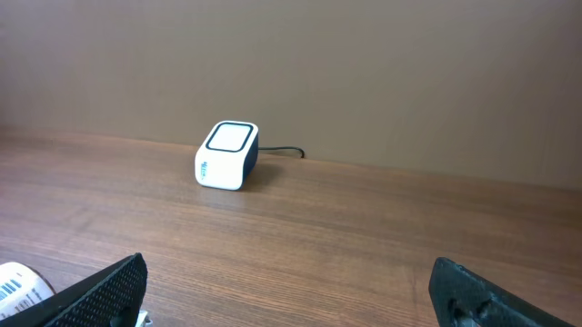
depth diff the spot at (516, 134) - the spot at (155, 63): -0.104 m
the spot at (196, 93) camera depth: 0.641 m
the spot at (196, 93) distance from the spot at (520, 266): 0.626 m
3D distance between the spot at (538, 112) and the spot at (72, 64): 0.967 m
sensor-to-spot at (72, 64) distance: 0.683 m
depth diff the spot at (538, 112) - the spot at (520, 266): 0.149 m
